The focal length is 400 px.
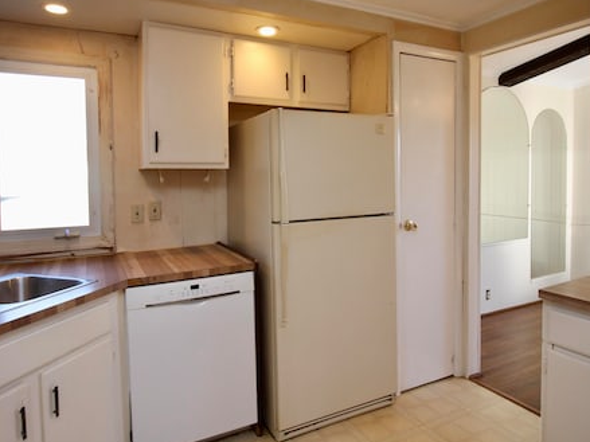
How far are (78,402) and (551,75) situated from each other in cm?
451

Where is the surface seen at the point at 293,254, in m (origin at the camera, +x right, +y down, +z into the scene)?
(-0.01, 0.17, 2.03)

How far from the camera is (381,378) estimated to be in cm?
237

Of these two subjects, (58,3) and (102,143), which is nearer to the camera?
(58,3)

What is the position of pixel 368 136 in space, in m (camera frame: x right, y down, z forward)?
(0.40, -0.46, 2.18)

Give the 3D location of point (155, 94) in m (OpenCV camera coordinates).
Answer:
(-0.74, -0.66, 2.05)

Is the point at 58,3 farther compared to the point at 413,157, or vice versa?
the point at 413,157

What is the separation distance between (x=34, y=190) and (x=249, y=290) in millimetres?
1297

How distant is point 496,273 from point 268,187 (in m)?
2.86

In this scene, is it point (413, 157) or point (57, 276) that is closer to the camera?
point (57, 276)

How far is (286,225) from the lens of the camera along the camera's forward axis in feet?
6.52

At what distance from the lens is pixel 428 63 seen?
2.48 metres

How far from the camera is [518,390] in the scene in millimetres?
2627

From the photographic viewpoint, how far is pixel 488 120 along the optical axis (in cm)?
371

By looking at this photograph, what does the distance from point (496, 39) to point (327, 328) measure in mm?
1972

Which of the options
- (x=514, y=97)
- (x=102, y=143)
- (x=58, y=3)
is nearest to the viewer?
(x=58, y=3)

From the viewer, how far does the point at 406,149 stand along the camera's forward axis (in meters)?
2.46

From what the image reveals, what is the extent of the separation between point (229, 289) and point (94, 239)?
901 mm

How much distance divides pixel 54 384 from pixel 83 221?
1029mm

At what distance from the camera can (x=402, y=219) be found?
249 cm

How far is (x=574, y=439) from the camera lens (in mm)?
1615

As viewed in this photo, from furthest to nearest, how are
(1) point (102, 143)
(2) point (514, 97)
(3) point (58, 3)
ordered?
(2) point (514, 97) → (1) point (102, 143) → (3) point (58, 3)

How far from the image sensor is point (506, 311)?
4056 mm
